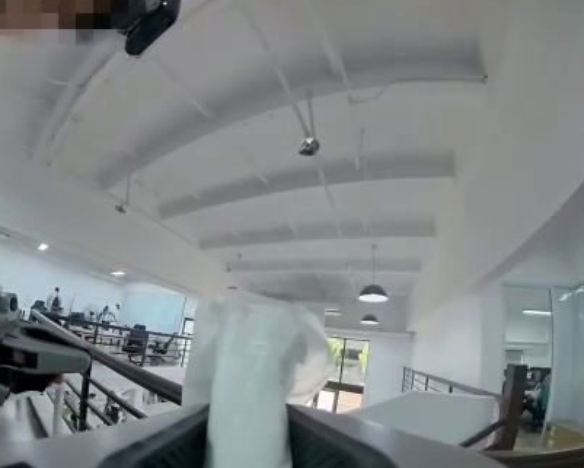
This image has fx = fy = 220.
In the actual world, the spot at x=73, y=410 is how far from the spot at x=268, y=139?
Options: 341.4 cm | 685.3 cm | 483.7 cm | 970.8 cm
341.4 cm
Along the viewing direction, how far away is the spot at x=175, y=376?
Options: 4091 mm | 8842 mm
4091 mm
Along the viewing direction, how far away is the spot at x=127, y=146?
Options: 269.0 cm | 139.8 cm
269.0 cm
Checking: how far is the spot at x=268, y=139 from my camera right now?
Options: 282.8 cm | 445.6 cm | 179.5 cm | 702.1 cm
282.8 cm
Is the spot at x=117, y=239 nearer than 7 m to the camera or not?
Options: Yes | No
Yes
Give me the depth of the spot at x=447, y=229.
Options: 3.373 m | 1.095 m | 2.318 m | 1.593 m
3.373 m
